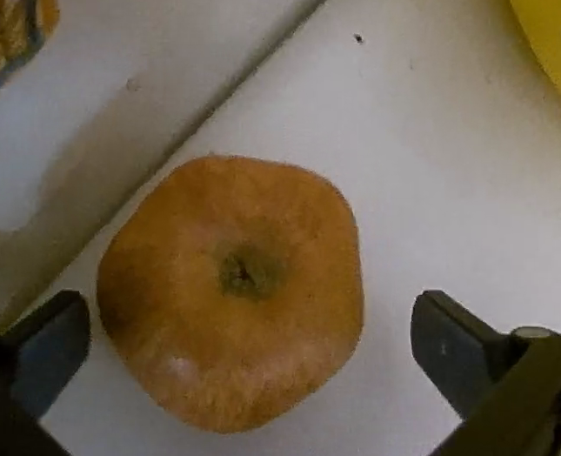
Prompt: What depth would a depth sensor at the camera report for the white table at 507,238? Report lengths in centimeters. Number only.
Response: 19.9

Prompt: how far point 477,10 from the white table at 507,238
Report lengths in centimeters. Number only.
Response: 8.4

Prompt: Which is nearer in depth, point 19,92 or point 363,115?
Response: point 19,92

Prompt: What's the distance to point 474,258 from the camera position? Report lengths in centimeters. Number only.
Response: 19.6

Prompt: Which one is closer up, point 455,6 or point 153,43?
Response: point 153,43

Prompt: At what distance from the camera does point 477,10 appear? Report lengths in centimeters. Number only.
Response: 21.7

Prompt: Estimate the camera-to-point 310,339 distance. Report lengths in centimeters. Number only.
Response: 13.5

